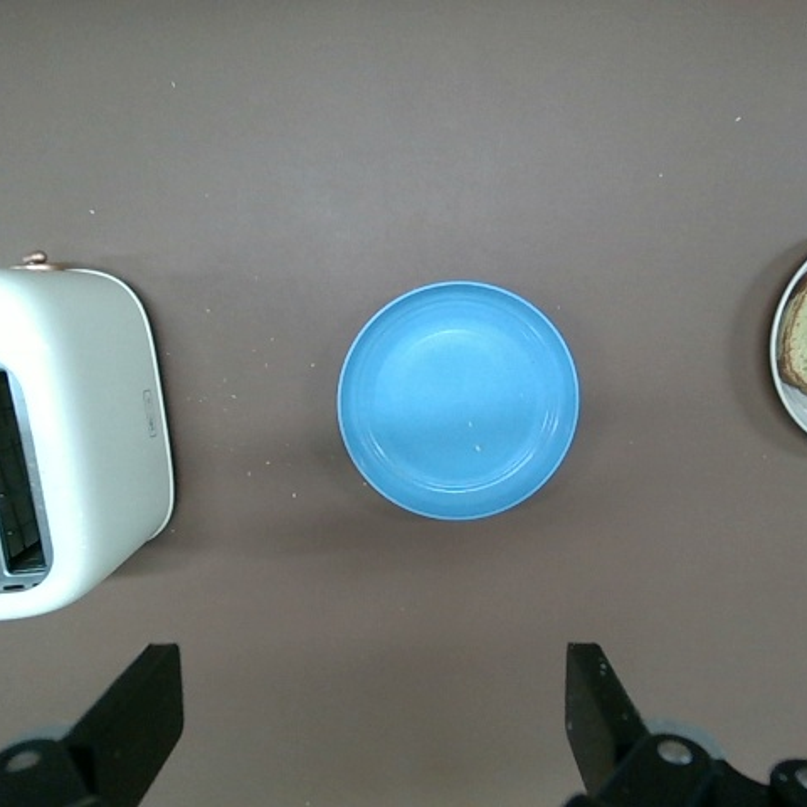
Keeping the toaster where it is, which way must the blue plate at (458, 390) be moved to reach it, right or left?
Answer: Left
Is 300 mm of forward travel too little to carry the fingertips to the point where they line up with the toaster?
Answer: No
